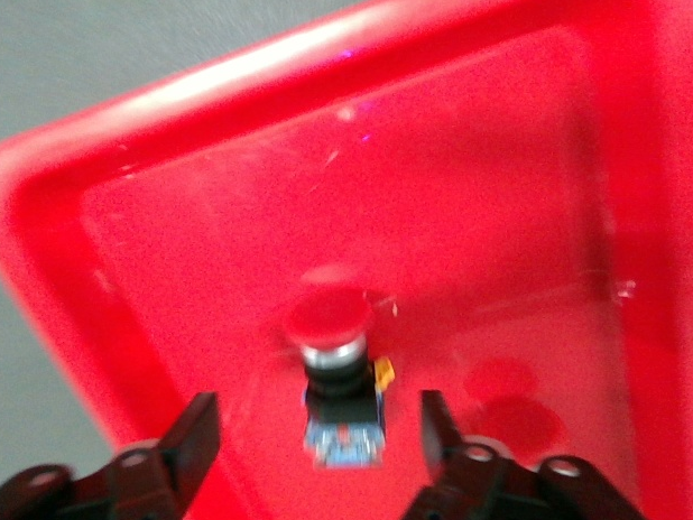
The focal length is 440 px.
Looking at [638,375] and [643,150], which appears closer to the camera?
[643,150]

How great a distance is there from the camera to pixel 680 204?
0.488 feet

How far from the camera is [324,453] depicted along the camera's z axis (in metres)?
0.20

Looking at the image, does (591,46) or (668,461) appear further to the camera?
(668,461)

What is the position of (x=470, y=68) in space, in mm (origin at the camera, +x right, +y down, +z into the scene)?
(45, -69, 157)

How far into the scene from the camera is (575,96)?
0.516ft

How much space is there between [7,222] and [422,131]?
0.538ft

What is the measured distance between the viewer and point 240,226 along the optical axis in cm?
18.7

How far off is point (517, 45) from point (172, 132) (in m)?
0.13

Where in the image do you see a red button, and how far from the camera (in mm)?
(339,371), 184 mm

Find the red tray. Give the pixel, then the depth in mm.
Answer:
(154, 123), 156 mm

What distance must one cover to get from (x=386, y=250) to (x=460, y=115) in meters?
0.06

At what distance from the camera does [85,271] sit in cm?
19.3

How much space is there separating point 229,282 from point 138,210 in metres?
0.05

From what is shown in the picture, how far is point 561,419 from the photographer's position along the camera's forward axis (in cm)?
21.5

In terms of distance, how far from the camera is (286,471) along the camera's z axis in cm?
24.0

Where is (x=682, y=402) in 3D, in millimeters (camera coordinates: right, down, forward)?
(141, 60, 180)

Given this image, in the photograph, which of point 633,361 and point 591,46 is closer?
point 591,46

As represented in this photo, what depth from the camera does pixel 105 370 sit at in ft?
0.65
